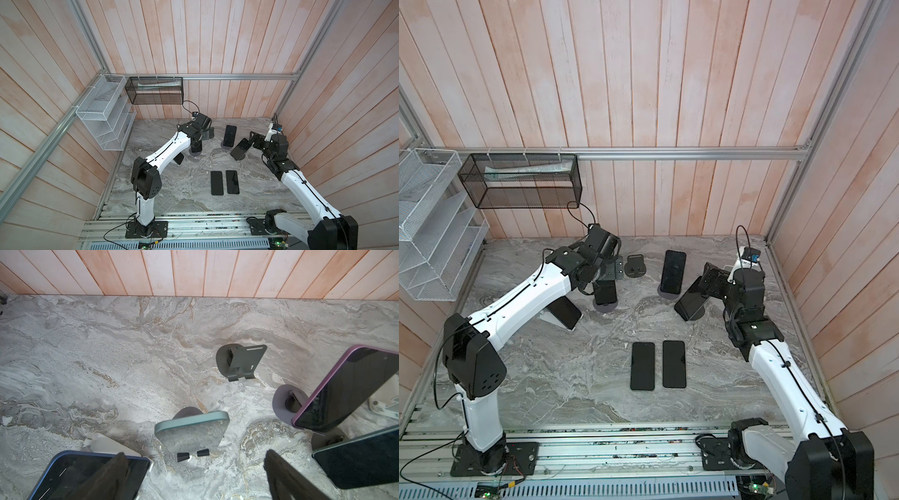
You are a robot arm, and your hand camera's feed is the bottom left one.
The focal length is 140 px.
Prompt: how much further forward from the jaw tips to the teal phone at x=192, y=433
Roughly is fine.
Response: Around 0.04m

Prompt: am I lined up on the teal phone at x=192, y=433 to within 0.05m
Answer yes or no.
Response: Yes

